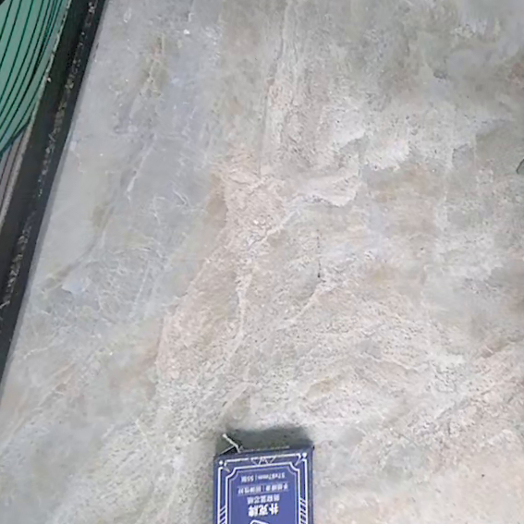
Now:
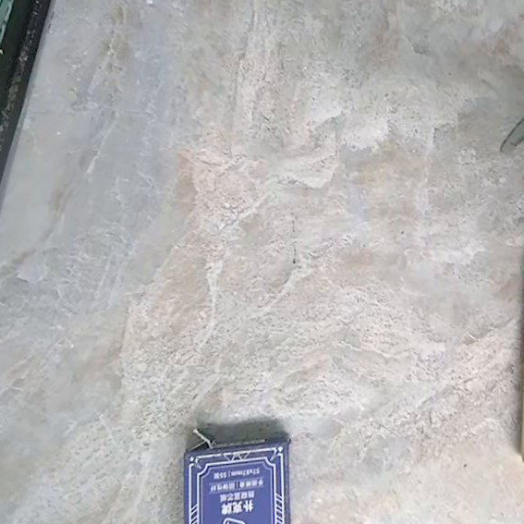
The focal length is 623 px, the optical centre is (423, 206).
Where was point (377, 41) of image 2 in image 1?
[398, 66]
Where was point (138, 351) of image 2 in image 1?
[171, 360]
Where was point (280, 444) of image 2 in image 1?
[304, 450]
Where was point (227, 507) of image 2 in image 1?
[254, 510]
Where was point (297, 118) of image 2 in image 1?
[322, 140]
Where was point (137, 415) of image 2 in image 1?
[169, 420]
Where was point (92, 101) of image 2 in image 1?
[133, 124]
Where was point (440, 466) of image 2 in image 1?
[458, 475]
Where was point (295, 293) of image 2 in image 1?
[319, 306]
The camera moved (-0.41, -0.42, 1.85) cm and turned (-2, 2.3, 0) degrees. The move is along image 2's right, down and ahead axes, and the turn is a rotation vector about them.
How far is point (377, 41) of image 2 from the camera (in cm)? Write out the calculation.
In image 1: (398, 66)
Lens distortion: small, but non-square pixels can throw off triangulation
Estimated depth ≈ 46.5 cm
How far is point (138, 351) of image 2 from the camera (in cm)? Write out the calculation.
In image 1: (171, 360)
Lens distortion: small, but non-square pixels can throw off triangulation
Estimated depth ≈ 38.5 cm
